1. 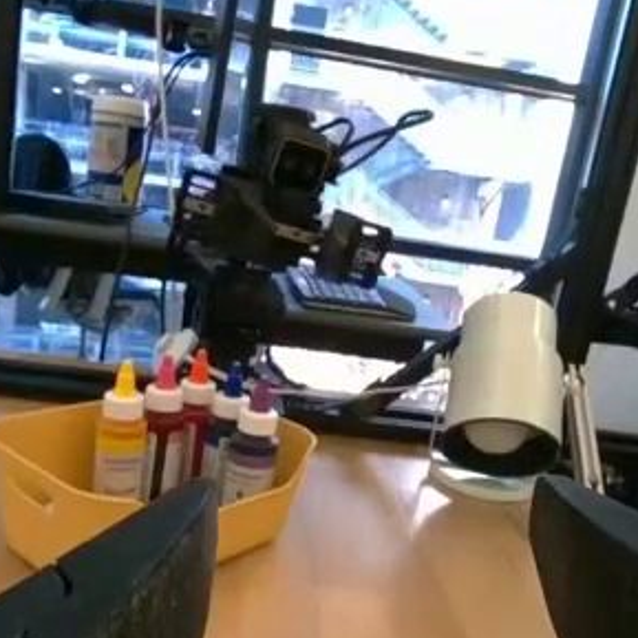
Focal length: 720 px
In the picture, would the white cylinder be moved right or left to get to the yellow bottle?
left
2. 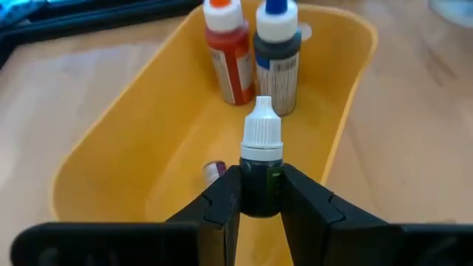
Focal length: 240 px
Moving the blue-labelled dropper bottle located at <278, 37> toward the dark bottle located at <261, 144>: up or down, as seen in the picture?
down
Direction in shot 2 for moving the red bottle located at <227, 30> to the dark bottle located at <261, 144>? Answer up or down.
down
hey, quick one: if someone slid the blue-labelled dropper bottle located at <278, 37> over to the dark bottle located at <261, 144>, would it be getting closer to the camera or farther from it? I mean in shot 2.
closer
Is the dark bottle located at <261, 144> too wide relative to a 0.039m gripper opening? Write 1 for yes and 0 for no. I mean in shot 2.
0
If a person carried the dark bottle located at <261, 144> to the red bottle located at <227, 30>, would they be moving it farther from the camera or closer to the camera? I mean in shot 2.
farther
